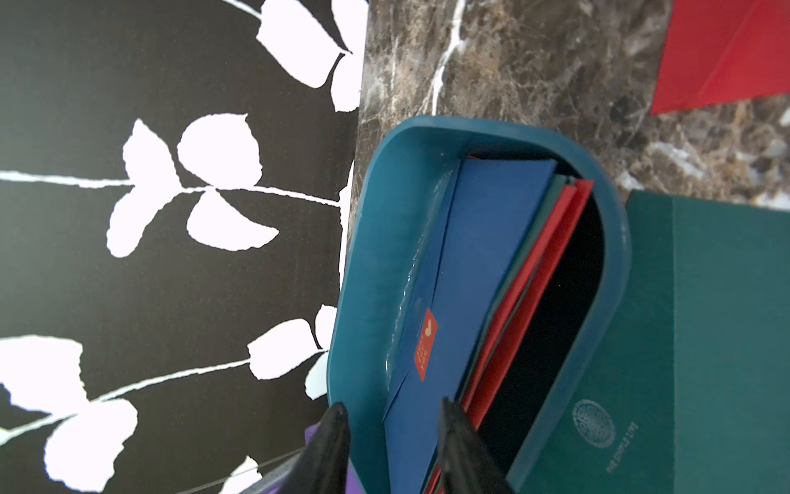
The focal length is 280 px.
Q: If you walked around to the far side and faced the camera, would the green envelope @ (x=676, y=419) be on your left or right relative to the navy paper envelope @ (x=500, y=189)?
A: left
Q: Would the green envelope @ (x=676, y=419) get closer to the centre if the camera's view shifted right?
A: yes
